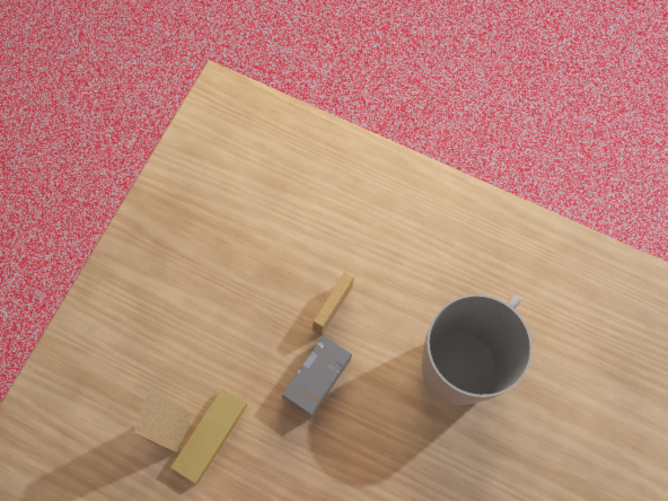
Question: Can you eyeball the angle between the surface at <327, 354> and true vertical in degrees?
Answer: 90°

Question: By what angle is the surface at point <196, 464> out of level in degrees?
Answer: 0°

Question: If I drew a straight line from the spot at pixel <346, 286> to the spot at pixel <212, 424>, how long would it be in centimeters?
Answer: 19.6 centimetres

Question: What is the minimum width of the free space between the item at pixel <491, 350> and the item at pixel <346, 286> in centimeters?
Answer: 9.6 centimetres

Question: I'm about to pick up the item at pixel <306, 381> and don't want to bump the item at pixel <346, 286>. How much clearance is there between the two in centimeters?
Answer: 0.6 centimetres

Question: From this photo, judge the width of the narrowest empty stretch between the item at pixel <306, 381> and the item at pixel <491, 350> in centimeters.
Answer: 7.1 centimetres

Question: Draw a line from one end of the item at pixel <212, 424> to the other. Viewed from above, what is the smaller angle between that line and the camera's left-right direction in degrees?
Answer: 59°

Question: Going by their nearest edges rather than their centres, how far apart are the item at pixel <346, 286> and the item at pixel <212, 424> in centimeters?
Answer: 10.4 centimetres

